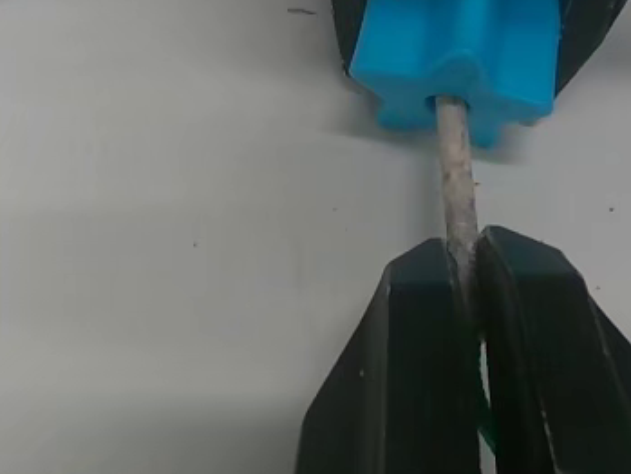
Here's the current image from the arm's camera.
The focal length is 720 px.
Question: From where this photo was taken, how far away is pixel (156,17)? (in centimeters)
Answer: 14.2 centimeters

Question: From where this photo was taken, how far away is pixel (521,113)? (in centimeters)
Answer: 11.6 centimeters

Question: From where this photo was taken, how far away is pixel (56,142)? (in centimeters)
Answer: 13.2 centimeters

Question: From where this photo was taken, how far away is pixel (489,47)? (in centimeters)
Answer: 11.2 centimeters

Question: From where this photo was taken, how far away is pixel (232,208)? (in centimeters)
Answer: 12.6 centimeters

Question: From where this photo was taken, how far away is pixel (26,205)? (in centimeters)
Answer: 12.7 centimeters

